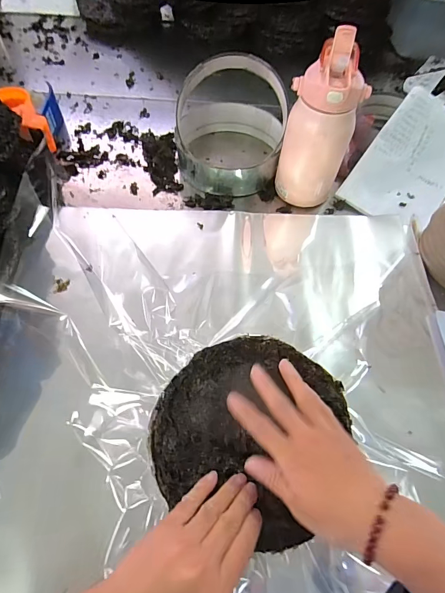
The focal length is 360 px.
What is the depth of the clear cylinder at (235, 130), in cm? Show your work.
Edges: (231, 52), (231, 197)
True size ~ 25.1 cm
Apparent size = 197 - 52 = 145 px
Depth = focal length * true size / apparent size = 360 * 25.1 / 145 = 62.3 cm
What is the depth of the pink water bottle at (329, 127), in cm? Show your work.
Edges: (355, 27), (285, 202)
True size ~ 29.0 cm
Apparent size = sqrt((355 - 285)**2 + (202 - 27)**2) = 188 px
Depth = focal length * true size / apparent size = 360 * 29.0 / 188 = 55.5 cm
